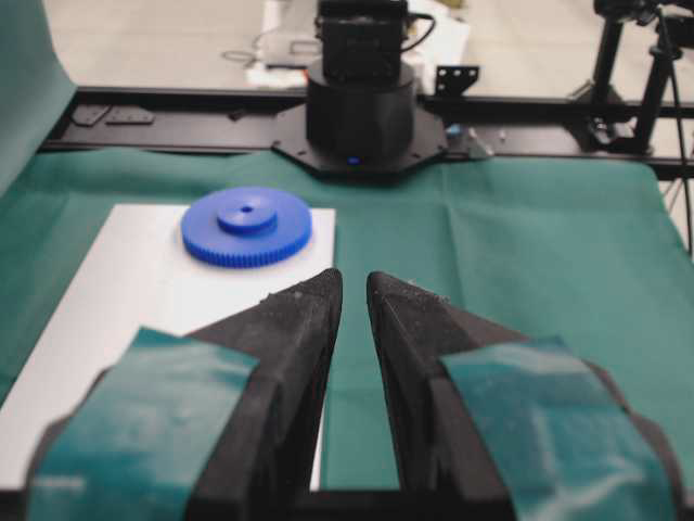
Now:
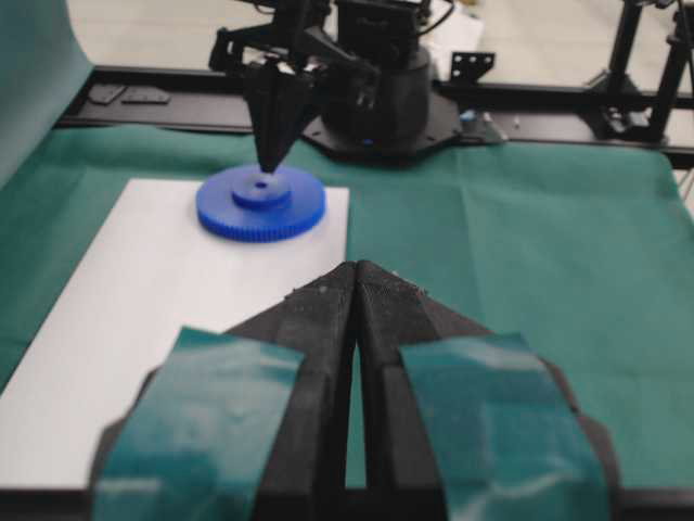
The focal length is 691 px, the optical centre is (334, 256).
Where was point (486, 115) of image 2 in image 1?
[471, 131]
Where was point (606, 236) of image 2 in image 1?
[593, 252]
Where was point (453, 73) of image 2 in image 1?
[438, 87]
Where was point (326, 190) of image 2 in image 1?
[313, 212]
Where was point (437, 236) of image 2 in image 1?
[424, 256]
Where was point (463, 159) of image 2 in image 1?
[449, 175]
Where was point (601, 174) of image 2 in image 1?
[587, 188]
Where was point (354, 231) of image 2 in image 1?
[340, 254]
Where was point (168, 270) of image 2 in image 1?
[154, 300]
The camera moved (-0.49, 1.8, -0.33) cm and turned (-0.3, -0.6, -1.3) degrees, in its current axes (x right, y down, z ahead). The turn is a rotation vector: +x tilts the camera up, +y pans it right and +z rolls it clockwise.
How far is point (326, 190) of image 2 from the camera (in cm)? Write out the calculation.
In image 1: (313, 212)
Lens distortion: small
Corrected for the turn = (313, 212) rotated by (0.3, 0.6, 1.3) degrees = (321, 208)
Disparity in y = 208 - 190 = 18 px
Pixels from centre = 208 - 256 = -48 px
Depth = (focal length · move down - pixels from centre · move ahead) / disparity = (691 · 1.8 - (-48) · (-0.33)) / 18 = (1243.8 - 15.84) / 18 = 1227.96 / 18 = 68.2 cm
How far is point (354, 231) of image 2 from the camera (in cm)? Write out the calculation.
In image 1: (340, 254)
Lens distortion: small
Corrected for the turn = (340, 254) rotated by (0.3, 0.6, 1.3) degrees = (347, 251)
Disparity in y = 251 - 231 = 20 px
Pixels from centre = 251 - 256 = -5 px
Depth = (focal length · move down - pixels from centre · move ahead) / disparity = (691 · 1.8 - (-5) · (-0.33)) / 20 = (1243.8 - 1.65) / 20 = 1242.15 / 20 = 62.1 cm
